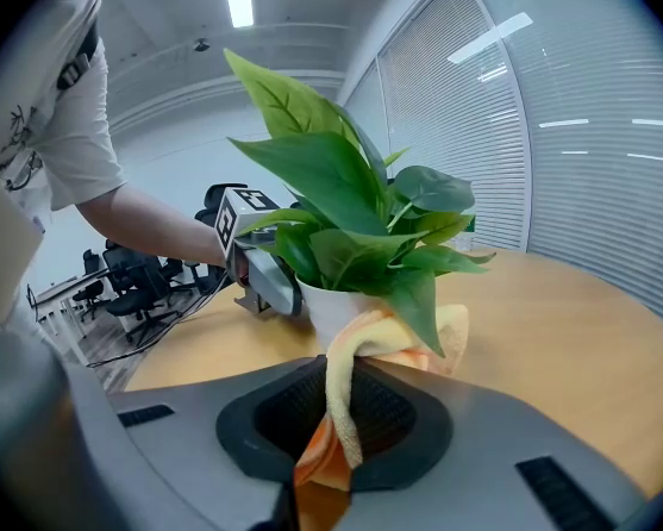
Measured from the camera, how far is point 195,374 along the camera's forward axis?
0.16 m

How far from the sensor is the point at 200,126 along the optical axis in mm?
2023

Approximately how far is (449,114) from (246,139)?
8.547 ft

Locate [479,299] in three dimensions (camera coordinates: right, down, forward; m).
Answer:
(0.243, 0.056, 0.243)

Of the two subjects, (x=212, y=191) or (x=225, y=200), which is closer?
(x=225, y=200)

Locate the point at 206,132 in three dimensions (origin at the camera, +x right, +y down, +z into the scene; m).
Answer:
(-1.921, -2.016, 2.069)

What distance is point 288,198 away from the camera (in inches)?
98.66

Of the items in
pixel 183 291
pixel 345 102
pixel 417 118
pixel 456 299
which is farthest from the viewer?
pixel 183 291

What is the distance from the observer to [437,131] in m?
0.87

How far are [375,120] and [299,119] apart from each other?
6.518ft

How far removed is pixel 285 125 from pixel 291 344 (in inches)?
8.73

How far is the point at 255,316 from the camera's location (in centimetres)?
28.2

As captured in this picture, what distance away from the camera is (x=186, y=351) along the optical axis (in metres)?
0.20

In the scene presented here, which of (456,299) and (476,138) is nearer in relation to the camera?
(456,299)

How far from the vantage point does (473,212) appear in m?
0.49

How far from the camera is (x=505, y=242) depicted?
634mm

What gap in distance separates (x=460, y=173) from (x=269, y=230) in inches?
43.42

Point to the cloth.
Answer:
(341, 404)
